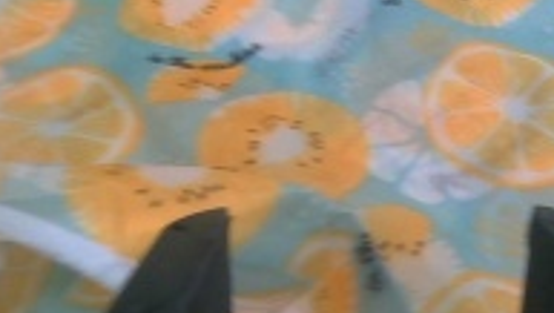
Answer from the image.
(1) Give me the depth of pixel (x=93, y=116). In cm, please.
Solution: That's 18.8 centimetres.
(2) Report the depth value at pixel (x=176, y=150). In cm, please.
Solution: I'd say 17.9 centimetres.
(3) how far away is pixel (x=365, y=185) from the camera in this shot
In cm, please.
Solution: 16.8 centimetres.
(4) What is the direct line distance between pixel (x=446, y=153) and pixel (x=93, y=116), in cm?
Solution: Just about 10.2 centimetres.
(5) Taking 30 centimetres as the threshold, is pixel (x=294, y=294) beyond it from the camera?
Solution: nope
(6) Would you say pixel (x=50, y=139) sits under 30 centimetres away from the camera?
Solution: yep
